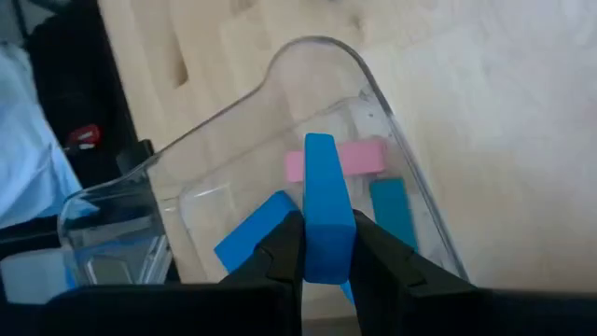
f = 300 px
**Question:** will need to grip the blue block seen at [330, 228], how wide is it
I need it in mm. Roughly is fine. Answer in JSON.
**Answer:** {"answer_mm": 15}

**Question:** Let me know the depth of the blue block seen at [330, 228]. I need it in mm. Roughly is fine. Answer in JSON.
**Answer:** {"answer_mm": 88}

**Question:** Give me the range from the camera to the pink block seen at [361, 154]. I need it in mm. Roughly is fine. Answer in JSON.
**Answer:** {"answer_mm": 220}

